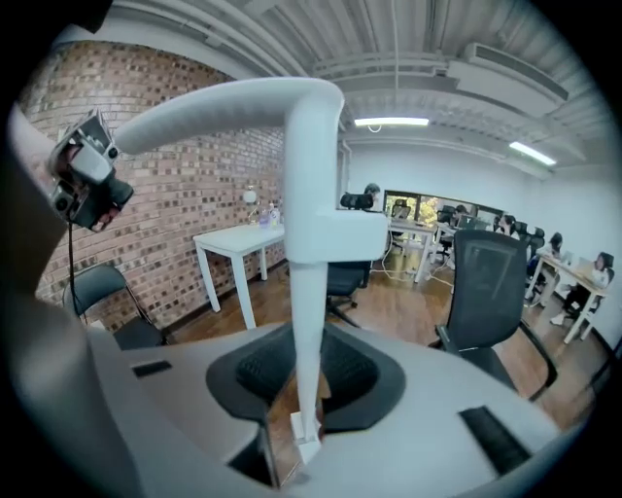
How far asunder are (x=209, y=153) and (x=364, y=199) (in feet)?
5.048

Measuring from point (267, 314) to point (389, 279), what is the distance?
1.646 m

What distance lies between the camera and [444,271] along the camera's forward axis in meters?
2.001

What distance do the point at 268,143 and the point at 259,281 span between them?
1806mm

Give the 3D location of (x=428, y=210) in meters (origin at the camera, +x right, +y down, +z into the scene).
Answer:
(2.955, -0.914, 3.042)

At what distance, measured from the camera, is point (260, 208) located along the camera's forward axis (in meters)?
1.748

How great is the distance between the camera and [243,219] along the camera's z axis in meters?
1.536

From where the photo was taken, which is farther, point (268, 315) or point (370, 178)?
point (370, 178)

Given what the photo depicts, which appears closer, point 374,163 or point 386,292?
point 386,292

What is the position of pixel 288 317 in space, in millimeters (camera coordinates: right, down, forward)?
(-210, 658, 1272)

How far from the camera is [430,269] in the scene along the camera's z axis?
2.115 metres

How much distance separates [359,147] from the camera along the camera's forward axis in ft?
10.425

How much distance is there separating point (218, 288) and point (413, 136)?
13.439 feet

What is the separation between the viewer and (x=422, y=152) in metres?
2.593

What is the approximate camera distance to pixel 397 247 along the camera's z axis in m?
3.186

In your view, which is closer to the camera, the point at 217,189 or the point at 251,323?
the point at 251,323

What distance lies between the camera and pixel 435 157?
2486mm

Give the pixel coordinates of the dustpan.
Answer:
[309,283]
